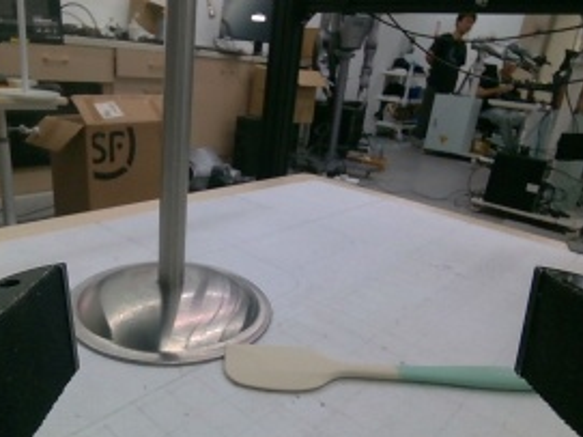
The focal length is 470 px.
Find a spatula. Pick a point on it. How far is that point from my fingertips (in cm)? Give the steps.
Where the fingertips would meet: at (289, 289), depth ~ 11.4 cm
Spatula: at (263, 367), depth ~ 28.7 cm
Forward = object depth - fingertip depth = 28.7 - 11.4 = 17.3 cm
Right of the fingertips ~ -0.1 cm
Down from the fingertips ~ 5.9 cm
Total distance = sqrt(forward**2 + right**2 + down**2) = sqrt(17.3**2 + (-0.1)**2 + 5.9**2) = 18.3 cm
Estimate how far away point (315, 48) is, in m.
3.486
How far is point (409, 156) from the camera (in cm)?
485.1
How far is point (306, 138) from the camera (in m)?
4.047
